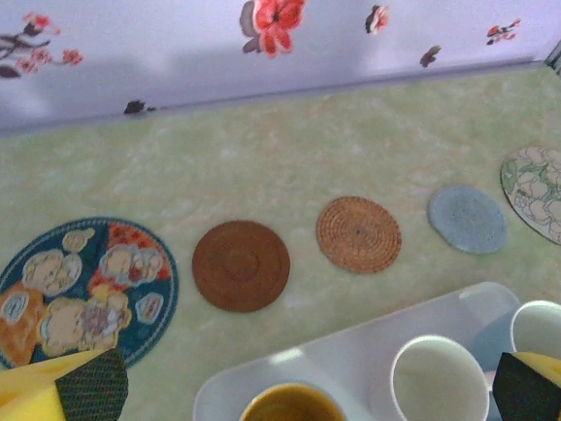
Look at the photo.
- If I pad the canvas so the cartoon-print coaster at (93, 285) ends up centred, which side needs the extra padding, right or left?
1: left
2: right
- 1
- When the gripper slides sideways to push the cup, which side of the gripper leads, left or right, from the camera's view?
1: right
2: left
- 1
- If I flick the cup sideways toward whichever left-or-right border of the image is farthest, does it go left or right?
1: left
2: right
- 1
- Would swinging the camera left bring the cartoon-print coaster at (93, 285) closer to the middle of the image?
1: yes
2: no
- 1
